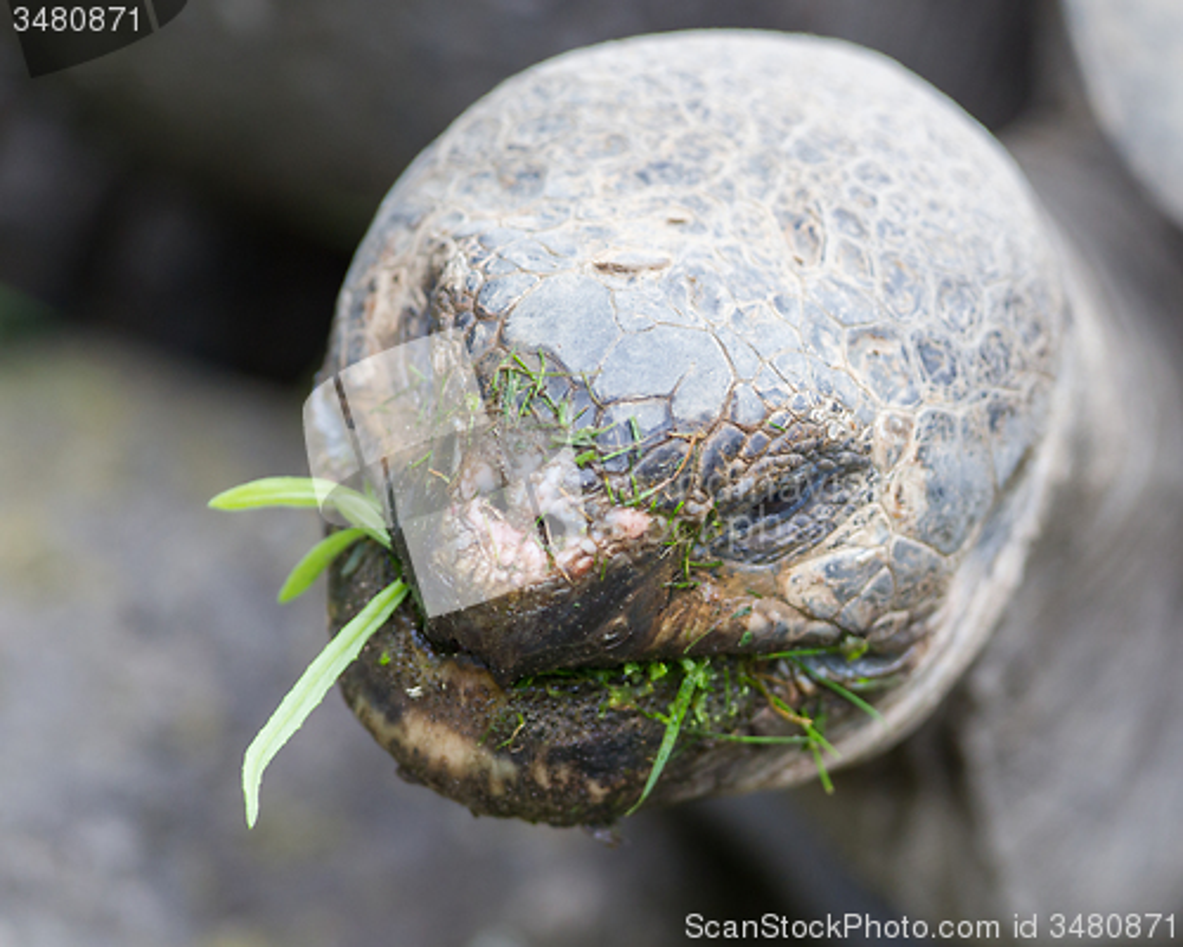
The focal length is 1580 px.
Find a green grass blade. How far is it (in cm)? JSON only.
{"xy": [313, 690], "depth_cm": 25.7}
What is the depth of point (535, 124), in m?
0.285
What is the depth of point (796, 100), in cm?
29.2
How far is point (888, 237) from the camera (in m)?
0.272
